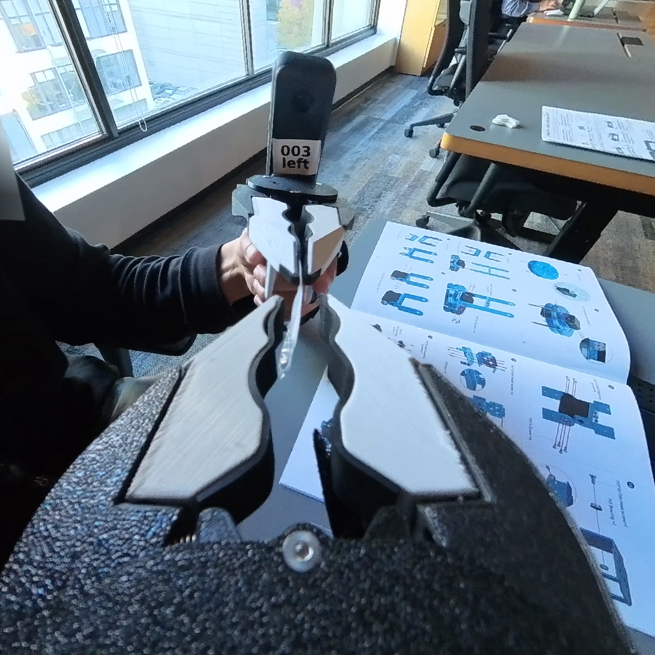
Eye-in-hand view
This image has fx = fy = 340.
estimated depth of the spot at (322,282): 25.8 cm.
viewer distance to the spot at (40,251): 32.8 cm.
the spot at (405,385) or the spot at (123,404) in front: The spot at (405,385).
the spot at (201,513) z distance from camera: 5.9 cm.
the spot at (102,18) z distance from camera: 147.1 cm.
